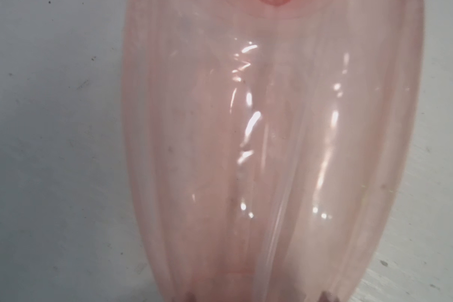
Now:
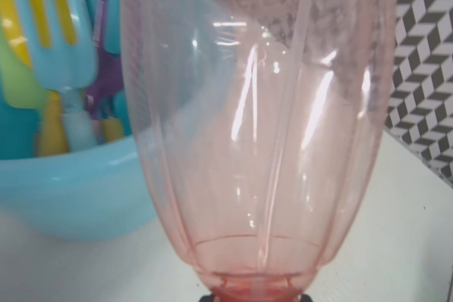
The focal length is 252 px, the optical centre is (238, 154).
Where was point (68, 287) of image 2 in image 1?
out of view
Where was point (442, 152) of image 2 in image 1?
out of view
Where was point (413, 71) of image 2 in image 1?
out of view
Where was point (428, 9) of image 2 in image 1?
out of view
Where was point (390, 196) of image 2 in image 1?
out of view
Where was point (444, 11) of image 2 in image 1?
out of view
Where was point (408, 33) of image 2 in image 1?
out of view
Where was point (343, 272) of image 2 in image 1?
out of view
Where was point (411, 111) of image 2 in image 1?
out of view
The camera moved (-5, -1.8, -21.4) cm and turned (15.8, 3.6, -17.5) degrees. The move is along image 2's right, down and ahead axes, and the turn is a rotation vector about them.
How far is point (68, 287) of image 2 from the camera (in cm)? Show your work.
Same point in image 1: out of view, so can't triangulate
Estimated depth ≈ 22.7 cm
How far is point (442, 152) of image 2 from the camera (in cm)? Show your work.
Same point in image 1: out of view, so can't triangulate
Estimated depth ≈ 48.3 cm
